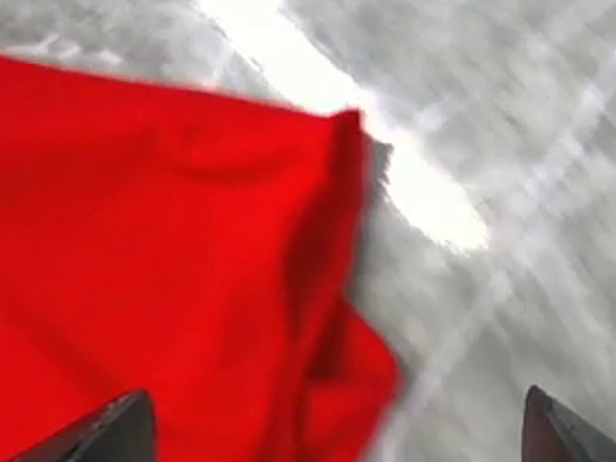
The photo places pixel x=122, y=139 at a depth of 25.3 cm.
Pixel x=86, y=139 has a depth from the camera of 25.6 cm.
Pixel x=27, y=302 sits 25.6 cm from the camera.
In camera coordinates, pixel x=381, y=262 has a depth of 25.0 cm.
